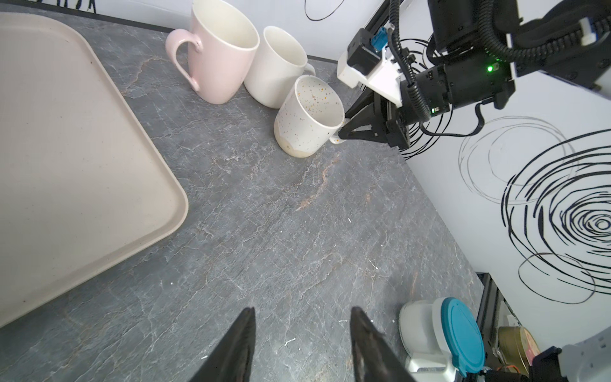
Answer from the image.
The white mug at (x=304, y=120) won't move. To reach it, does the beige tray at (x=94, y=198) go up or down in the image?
up
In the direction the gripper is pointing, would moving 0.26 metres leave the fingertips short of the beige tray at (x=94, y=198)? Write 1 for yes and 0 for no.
0
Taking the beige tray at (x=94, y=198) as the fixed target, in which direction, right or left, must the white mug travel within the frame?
left
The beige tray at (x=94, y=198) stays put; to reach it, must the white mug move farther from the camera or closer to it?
closer
